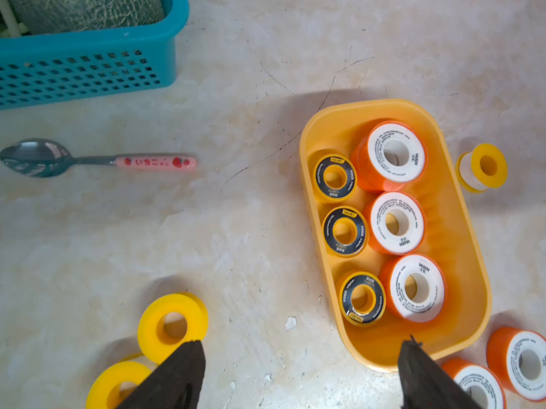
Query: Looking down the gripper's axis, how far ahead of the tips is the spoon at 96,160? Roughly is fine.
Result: About 20 centimeters
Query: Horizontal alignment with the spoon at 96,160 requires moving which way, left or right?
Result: Left
